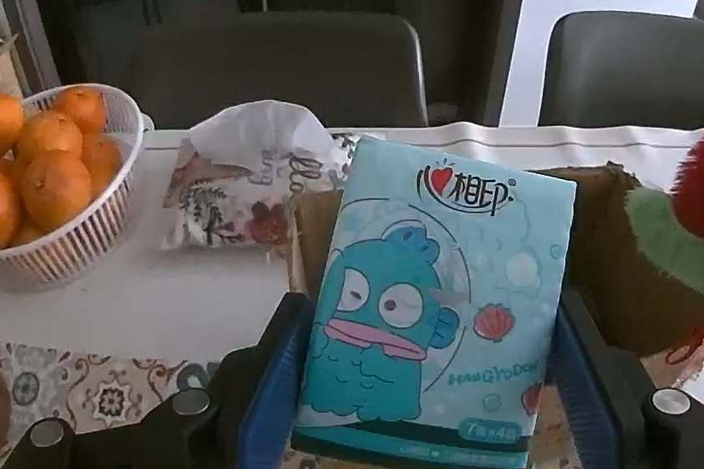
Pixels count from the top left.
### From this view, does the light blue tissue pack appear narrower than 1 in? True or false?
false

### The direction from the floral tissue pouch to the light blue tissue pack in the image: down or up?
down

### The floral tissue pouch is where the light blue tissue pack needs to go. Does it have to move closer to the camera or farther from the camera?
farther

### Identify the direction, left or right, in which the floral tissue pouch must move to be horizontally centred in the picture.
right

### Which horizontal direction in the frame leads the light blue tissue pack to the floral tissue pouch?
left

